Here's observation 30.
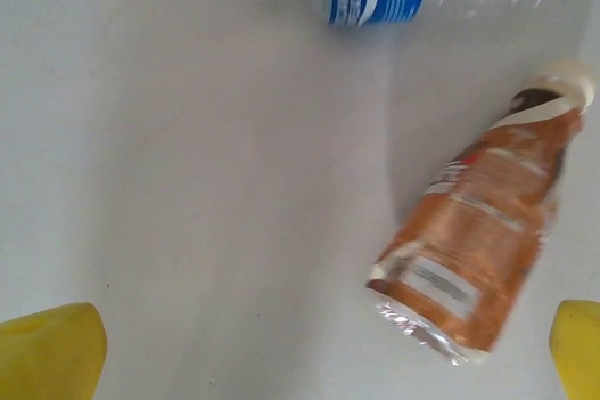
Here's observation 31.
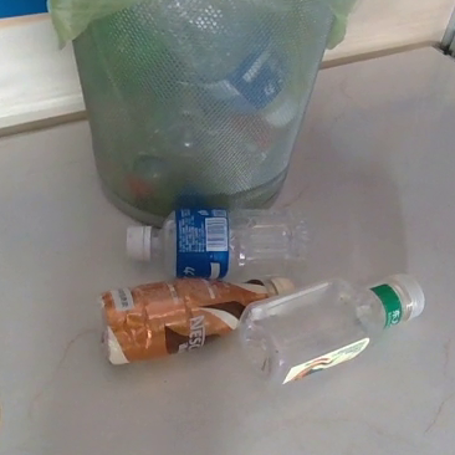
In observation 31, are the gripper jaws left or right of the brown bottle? right
